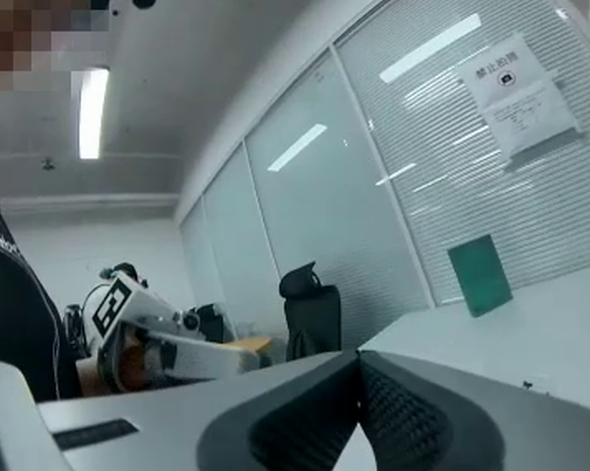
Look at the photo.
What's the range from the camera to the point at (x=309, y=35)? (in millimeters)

Approximately 1481 millimeters

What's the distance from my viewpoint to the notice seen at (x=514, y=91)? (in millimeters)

Approximately 639 millimeters

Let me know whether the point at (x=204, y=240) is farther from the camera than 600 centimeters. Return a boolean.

False

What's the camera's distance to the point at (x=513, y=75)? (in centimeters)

Approximately 63.0 centimeters

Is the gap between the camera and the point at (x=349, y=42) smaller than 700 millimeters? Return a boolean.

False

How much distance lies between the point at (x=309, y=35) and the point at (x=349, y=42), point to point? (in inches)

Approximately 15.5 inches

